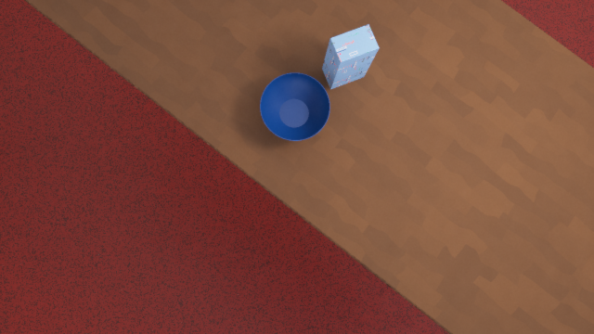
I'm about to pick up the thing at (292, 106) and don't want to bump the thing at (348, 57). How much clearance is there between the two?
Approx. 22 millimetres
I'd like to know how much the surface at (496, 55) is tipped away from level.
Approx. 0°
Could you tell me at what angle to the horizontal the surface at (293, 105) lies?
Approx. 0°
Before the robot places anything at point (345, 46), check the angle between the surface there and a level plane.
Approx. 0°
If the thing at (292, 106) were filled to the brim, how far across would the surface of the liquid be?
Approx. 121 millimetres
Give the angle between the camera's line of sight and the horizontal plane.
Approx. 81°
